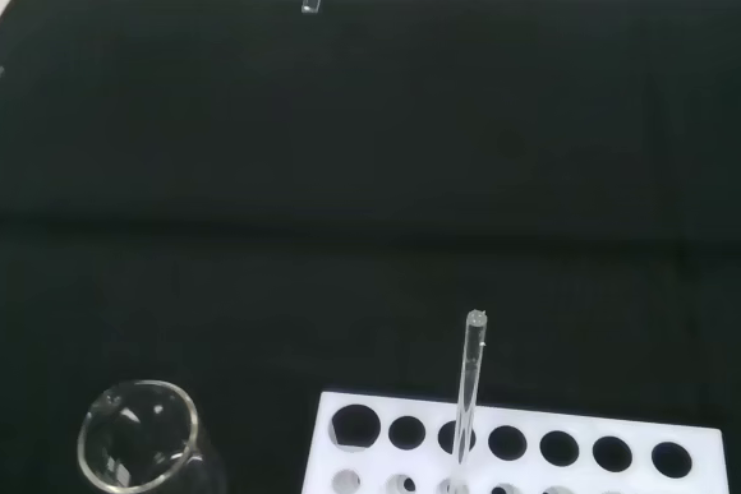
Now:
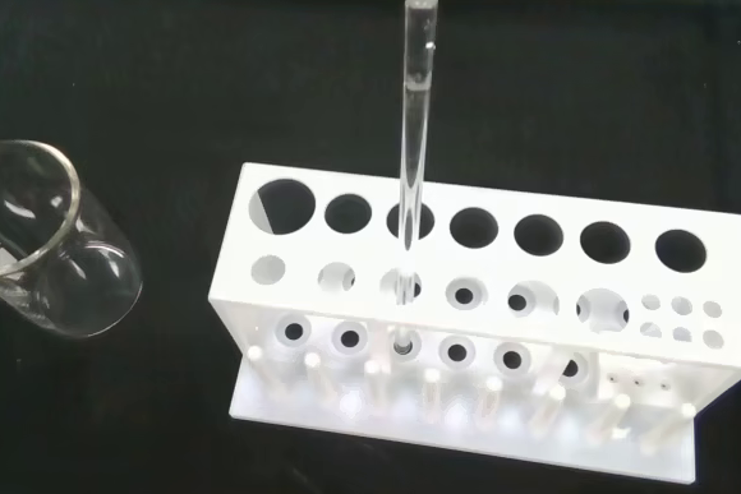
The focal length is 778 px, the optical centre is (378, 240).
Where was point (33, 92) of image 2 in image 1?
[135, 325]
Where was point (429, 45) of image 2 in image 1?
[481, 343]
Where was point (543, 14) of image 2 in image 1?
[546, 250]
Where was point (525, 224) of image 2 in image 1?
[548, 438]
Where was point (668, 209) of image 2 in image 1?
[659, 425]
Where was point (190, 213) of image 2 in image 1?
[266, 426]
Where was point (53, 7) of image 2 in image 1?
[150, 253]
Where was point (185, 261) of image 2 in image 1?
[263, 468]
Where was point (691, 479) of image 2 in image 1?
out of view
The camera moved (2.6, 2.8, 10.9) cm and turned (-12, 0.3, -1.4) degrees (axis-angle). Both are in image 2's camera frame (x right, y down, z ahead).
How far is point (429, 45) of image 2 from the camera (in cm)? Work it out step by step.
Match in image 1: (481, 343)
Lens distortion: small
Corrected for the turn = (481, 343) rotated by (12, -0.3, 1.4) degrees = (476, 182)
Shift in y = 182 - 45 = 137 px
Pixels from centre = 182 - 240 = -58 px
Depth = (focal length · move down - pixels from centre · move ahead) / shift = (778 · 2.8 - (-58) · 10.9) / 137 = (2178.4 - (-632.2)) / 137 = 2810.6 / 137 = 20.5 cm
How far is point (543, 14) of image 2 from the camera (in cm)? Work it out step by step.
Match in image 1: (546, 250)
Lens distortion: small
Corrected for the turn = (546, 250) rotated by (12, -0.3, 1.4) degrees = (547, 89)
Shift in y = 89 - 14 = 75 px
Pixels from centre = 89 - 240 = -151 px
Depth = (focal length · move down - pixels from centre · move ahead) / shift = (778 · 2.8 - (-151) · 10.9) / 75 = (2178.4 - (-1645.9)) / 75 = 3824.3 / 75 = 51.0 cm
